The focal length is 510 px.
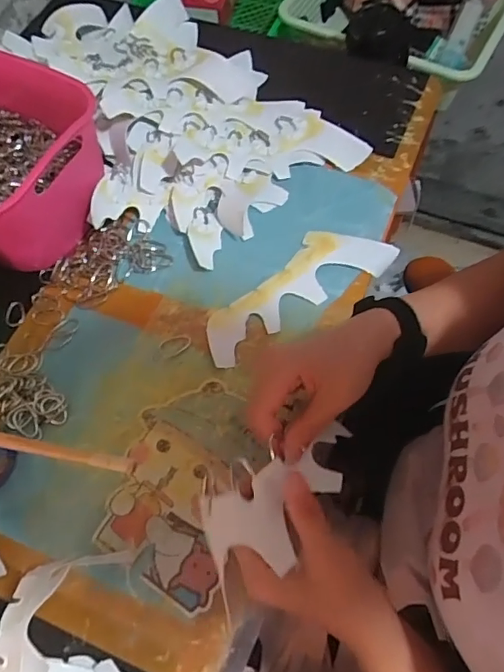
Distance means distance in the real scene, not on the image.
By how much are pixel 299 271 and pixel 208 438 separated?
0.201 m

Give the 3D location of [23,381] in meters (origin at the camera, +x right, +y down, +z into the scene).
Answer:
(-0.222, 0.045, 0.499)

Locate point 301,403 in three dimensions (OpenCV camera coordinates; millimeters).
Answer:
(38, 51, 390)

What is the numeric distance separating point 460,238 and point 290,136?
1109 millimetres

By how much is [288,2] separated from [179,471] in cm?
93.9

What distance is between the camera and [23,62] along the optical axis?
0.542 metres

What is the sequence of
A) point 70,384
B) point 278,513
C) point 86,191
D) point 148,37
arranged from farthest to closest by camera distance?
point 148,37 → point 86,191 → point 70,384 → point 278,513

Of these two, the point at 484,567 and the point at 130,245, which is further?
the point at 130,245

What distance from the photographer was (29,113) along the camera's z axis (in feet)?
1.949

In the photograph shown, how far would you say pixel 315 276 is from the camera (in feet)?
1.793

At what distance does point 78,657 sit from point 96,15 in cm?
77.2

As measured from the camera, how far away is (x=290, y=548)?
32.7 centimetres

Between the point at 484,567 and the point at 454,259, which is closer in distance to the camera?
the point at 484,567

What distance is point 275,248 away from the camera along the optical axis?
56.4 centimetres

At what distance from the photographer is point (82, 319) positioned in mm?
535

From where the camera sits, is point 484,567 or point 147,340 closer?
point 484,567

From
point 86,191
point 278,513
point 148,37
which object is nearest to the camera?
point 278,513

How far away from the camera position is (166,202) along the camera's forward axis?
60.0 cm

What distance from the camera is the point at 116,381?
50.5cm

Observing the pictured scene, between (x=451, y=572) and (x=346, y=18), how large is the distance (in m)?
1.212

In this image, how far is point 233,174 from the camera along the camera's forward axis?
0.601 meters

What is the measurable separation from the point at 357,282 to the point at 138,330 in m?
0.236

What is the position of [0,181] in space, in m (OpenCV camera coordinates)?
(-0.295, -0.182, 0.602)
